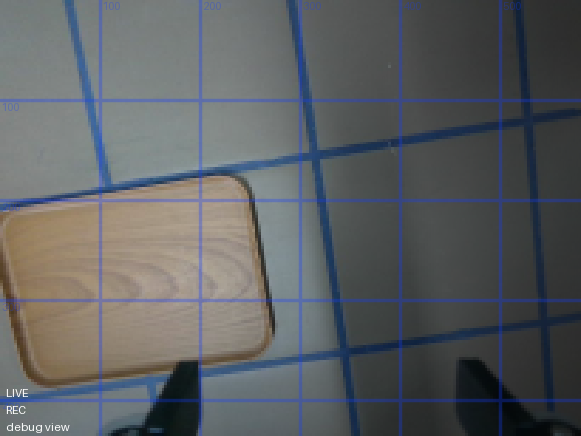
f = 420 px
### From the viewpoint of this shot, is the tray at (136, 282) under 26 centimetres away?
no

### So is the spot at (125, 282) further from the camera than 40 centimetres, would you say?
yes

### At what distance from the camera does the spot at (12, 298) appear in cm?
Measured from the camera, the spot at (12, 298) is 50 centimetres away.

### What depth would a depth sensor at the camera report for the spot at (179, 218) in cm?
In camera coordinates, the spot at (179, 218) has a depth of 49 centimetres.

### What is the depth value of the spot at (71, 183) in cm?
The spot at (71, 183) lies at roughly 49 centimetres from the camera.

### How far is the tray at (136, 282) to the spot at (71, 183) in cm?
The segment joining the tray at (136, 282) and the spot at (71, 183) has a length of 14 centimetres.

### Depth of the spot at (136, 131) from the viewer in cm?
The range from the camera to the spot at (136, 131) is 48 centimetres.

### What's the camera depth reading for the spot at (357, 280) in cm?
The distance between the camera and the spot at (357, 280) comes out to 50 centimetres.

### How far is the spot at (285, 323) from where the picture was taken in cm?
In this image, the depth of the spot at (285, 323) is roughly 51 centimetres.

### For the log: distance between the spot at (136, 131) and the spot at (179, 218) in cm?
The spot at (179, 218) lies at a distance from the spot at (136, 131) of about 11 centimetres.

